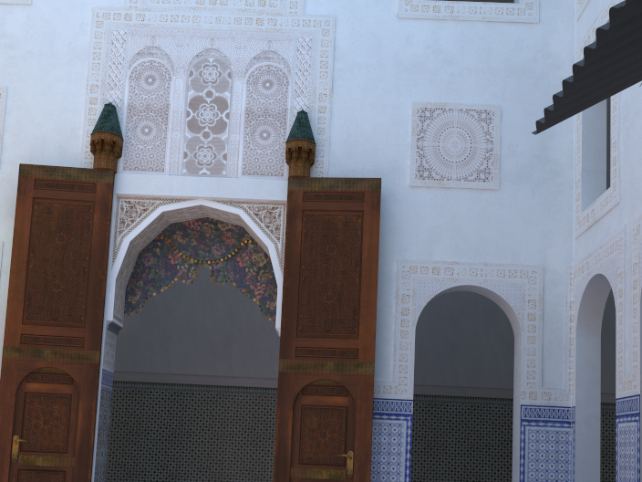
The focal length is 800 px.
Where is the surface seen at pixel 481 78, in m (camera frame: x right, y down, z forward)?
(1.02, -1.01, 5.30)

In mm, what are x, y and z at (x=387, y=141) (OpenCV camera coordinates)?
(415, -610, 5190)

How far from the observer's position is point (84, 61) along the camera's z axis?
5.32m

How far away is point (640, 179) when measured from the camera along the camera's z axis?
404cm

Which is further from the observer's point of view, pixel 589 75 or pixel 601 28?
pixel 589 75

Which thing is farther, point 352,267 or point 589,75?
point 352,267

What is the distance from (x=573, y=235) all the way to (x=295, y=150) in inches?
70.5

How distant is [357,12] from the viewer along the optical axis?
5.41 m

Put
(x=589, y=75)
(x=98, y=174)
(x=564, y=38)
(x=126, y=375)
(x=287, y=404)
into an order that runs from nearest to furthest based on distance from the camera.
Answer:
(x=589, y=75) → (x=287, y=404) → (x=98, y=174) → (x=564, y=38) → (x=126, y=375)

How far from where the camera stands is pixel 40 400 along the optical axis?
15.3 ft

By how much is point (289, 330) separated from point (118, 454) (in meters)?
2.96

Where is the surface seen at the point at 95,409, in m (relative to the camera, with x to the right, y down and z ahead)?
(-1.35, 1.00, 4.66)

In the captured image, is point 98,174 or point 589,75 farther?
point 98,174

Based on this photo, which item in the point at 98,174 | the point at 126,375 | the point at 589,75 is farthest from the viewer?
the point at 126,375

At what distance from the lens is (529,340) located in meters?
4.86

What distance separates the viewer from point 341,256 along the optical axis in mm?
4885

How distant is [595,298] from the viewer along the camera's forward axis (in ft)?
15.6

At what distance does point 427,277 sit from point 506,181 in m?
0.80

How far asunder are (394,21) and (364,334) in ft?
6.76

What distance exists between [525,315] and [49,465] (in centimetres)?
300

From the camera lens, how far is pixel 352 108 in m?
5.25

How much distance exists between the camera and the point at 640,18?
2578 mm

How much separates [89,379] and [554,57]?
3537 mm
